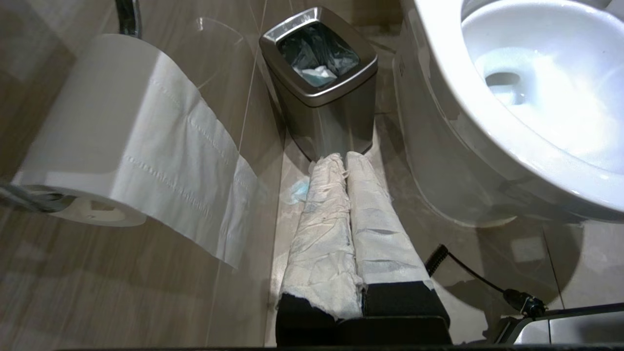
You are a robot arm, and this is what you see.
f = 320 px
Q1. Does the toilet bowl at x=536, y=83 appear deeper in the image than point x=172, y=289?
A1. yes

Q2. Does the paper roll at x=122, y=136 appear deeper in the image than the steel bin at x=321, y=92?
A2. no

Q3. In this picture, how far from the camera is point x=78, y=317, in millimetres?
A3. 241 millimetres

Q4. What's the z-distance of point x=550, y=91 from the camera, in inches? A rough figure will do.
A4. 22 inches

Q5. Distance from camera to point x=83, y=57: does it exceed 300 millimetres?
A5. no

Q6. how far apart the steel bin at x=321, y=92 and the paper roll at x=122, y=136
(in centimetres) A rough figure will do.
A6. 44 centimetres

